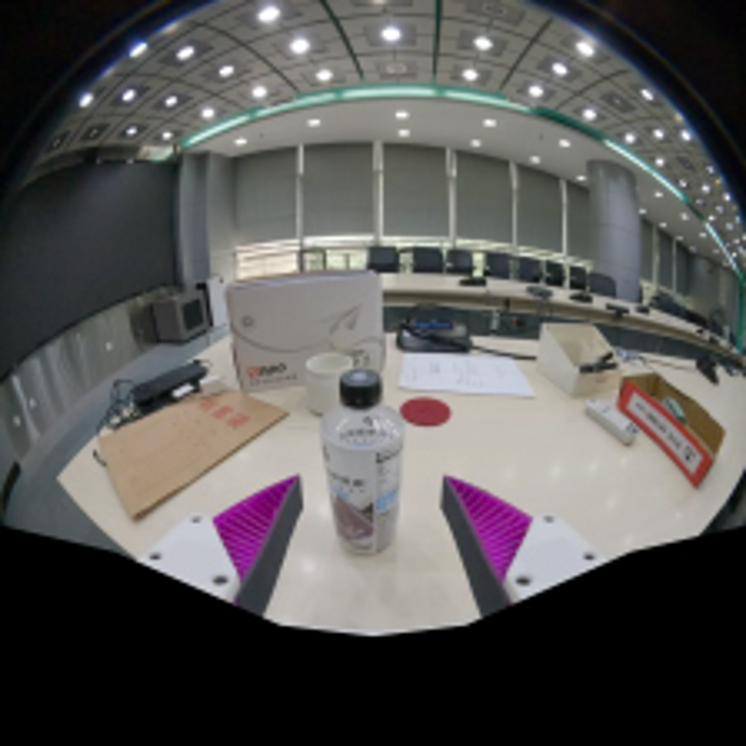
**Compute the depth of the white cup at x=328, y=391 in camera coordinates.
A: 47.6 cm B: 98.1 cm**
A: 47.6 cm

**Give the depth of the small red disc at x=424, y=414 relative to the camera.
A: 24.8 cm B: 12.3 cm C: 6.1 cm D: 50.0 cm**
D: 50.0 cm

**Grasp planning: width of the bottle at x=361, y=437?
A: 8.0 cm B: 5.3 cm**
B: 5.3 cm

**Measure how far the small red disc at x=424, y=414 and the bottle at x=361, y=437 are from each other.
A: 47.3 cm B: 31.5 cm**
B: 31.5 cm

**What's the range from the camera to the bottle at x=361, y=437?
A: 12.1 cm B: 20.2 cm**
B: 20.2 cm

